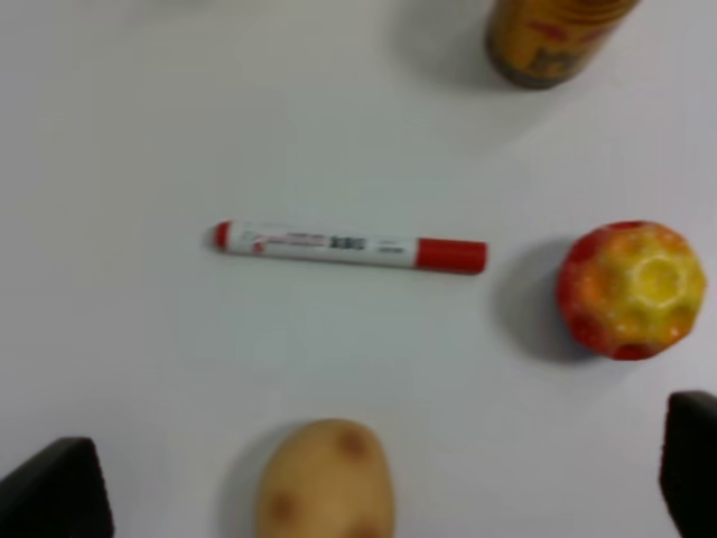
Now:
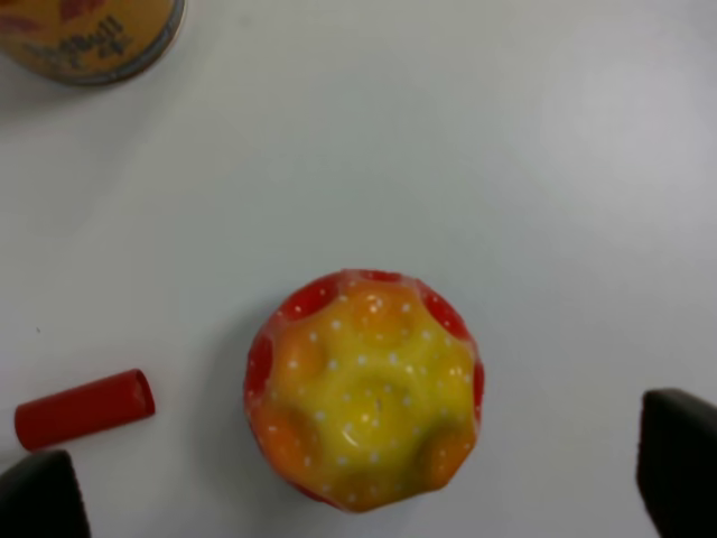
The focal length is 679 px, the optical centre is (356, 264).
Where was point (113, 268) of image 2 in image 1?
[484, 186]
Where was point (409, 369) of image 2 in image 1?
[681, 269]
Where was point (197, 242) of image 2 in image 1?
[536, 190]
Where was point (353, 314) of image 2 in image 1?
[656, 234]
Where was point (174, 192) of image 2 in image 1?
[532, 158]
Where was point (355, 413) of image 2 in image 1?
[648, 278]
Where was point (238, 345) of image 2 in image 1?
[539, 254]
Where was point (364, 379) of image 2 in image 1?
[657, 264]
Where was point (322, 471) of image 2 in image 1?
[618, 302]
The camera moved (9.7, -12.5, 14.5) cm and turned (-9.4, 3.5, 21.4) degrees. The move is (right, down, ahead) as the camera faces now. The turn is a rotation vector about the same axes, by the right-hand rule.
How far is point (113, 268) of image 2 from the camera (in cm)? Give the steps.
In image 1: (484, 186)
Lens distortion: small
With the camera's turn undone = (484, 186) rotated by (9.4, -3.5, -21.4) degrees = (387, 38)
Disparity in x = 387 - 113 = 274 px
Pixels from centre = 387 - 356 = 31 px
Depth = (focal length × move right - pixels from centre × move ahead) / disparity = (679 × 9.7 - 31 × 14.5) / 274 = (6586.3 - 449.5) / 274 = 6136.8 / 274 = 22.4 cm
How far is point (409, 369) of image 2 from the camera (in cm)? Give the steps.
In image 1: (681, 269)
Lens distortion: small
With the camera's turn undone = (681, 269) rotated by (9.4, -3.5, -21.4) degrees = (599, 48)
Disparity in y = 48 - 369 = -321 px
Pixels from centre = 48 - 264 = -216 px
Depth = (focal length × move down - pixels from centre × move ahead) / disparity = (679 × (-12.5) - (-216) × 14.5) / (-321) = (-8487.5 - (-3132)) / (-321) = -5355.5 / (-321) = 16.7 cm
